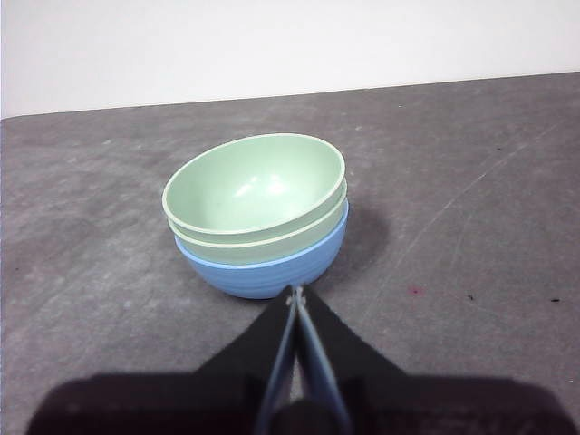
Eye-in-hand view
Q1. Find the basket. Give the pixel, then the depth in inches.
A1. No basket in this image.

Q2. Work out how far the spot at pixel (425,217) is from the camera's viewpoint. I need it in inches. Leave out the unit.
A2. 14.8

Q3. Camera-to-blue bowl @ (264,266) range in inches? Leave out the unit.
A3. 10.4

